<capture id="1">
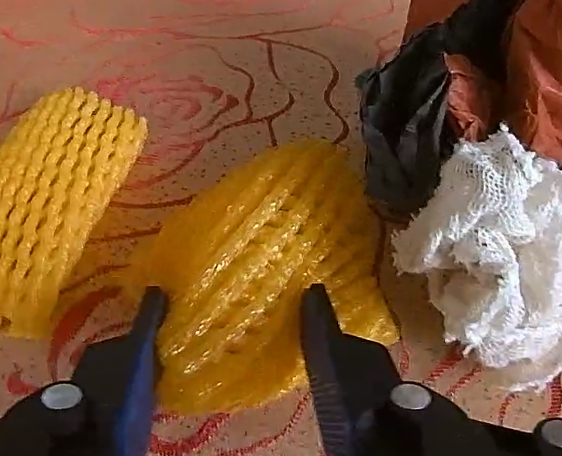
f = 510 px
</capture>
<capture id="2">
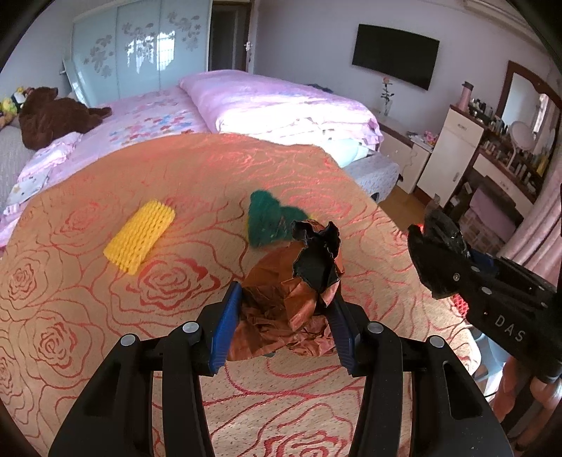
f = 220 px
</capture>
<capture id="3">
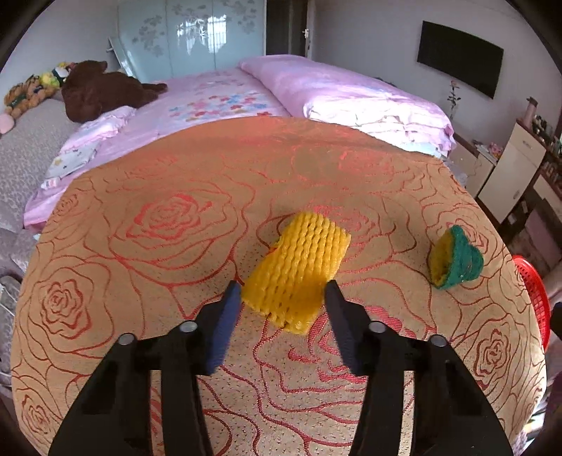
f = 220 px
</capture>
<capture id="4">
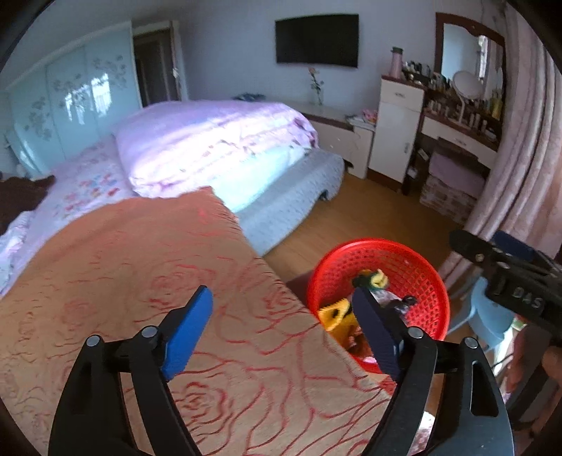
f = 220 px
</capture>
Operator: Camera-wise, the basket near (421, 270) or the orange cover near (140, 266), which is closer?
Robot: The orange cover
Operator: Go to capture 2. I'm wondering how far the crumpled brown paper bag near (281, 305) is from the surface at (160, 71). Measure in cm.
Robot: 371.3 centimetres
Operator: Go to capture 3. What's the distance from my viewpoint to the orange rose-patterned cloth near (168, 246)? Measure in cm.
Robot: 15.1 centimetres
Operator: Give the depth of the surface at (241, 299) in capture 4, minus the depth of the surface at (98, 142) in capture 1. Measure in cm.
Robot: 5.8 centimetres
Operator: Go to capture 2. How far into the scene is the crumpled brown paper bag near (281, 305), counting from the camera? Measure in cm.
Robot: 9.6 centimetres
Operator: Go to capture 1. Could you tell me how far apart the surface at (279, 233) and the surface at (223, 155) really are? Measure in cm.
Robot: 5.7 centimetres
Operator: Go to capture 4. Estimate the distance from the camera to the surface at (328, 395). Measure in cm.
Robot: 13.4 centimetres
